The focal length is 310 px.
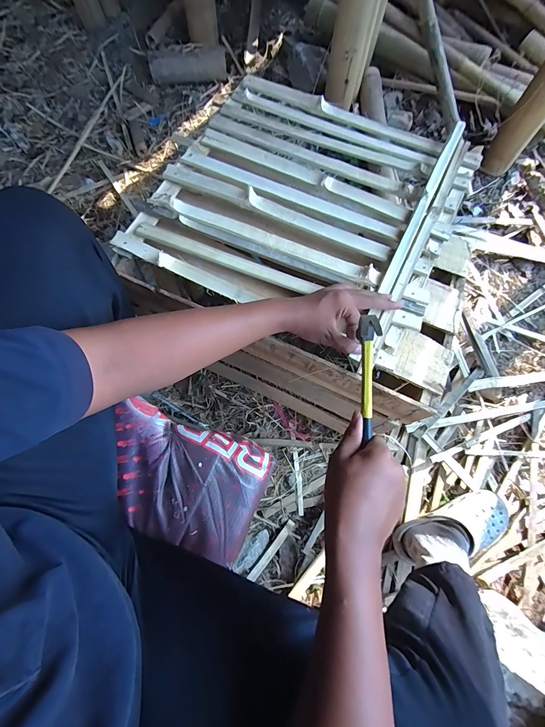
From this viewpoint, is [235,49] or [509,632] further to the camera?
[235,49]

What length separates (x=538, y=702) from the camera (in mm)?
486

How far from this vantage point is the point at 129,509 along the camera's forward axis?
0.502 metres

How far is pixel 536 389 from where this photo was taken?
33.40 inches

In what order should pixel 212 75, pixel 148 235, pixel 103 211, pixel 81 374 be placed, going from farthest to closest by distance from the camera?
pixel 212 75, pixel 103 211, pixel 148 235, pixel 81 374

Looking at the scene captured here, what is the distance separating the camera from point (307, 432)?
31.35 inches

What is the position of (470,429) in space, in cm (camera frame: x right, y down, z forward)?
(51.3, 17.0, 80.6)

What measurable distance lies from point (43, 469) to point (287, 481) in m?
0.537

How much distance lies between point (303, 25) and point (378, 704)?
5.859 ft

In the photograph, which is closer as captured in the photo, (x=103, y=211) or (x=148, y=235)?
(x=148, y=235)

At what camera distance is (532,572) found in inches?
27.42

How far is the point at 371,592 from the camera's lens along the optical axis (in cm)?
28.0

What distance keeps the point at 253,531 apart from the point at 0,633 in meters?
0.617

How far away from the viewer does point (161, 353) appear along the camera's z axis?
0.359 m

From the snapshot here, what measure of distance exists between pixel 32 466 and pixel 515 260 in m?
1.249

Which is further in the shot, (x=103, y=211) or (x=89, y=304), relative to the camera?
(x=103, y=211)

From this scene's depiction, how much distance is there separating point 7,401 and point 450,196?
27.20 inches

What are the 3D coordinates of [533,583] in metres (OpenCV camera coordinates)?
(0.580, 0.488, 0.692)

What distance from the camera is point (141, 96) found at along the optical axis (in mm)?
1020

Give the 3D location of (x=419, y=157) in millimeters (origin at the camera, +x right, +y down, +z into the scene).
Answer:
(273, -384, 579)

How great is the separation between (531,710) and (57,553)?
73.3 cm

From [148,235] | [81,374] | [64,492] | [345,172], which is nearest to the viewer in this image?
[81,374]

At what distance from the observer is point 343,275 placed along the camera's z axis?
507 millimetres
